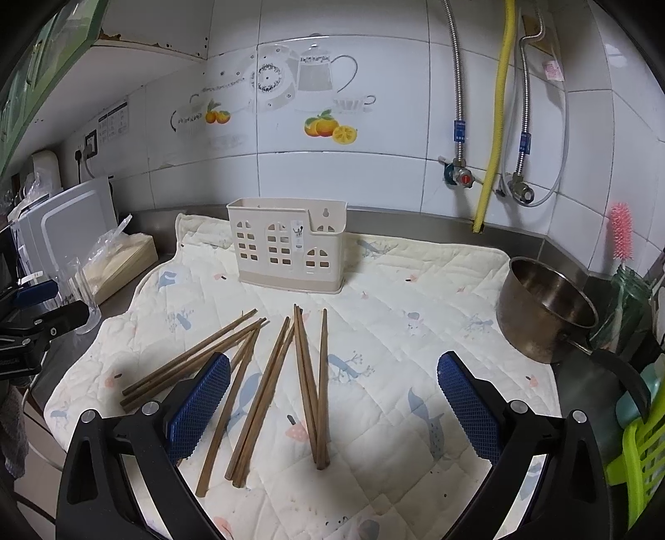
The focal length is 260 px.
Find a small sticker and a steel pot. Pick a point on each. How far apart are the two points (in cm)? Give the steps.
Small sticker: pixel (296, 225), depth ≈ 36.9 cm
Steel pot: pixel (541, 308), depth ≈ 24.7 cm
Offset in the image plane ≈ 34.3 cm
Depth offset = 36.9 − 24.7 = 12.2 cm
Total distance = √(offset in the image plane² + depth offset²) = √(34.3² + 12.2²) = 36.4 cm
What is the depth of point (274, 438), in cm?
21.0
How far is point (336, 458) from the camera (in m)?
0.195
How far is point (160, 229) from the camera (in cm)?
54.7
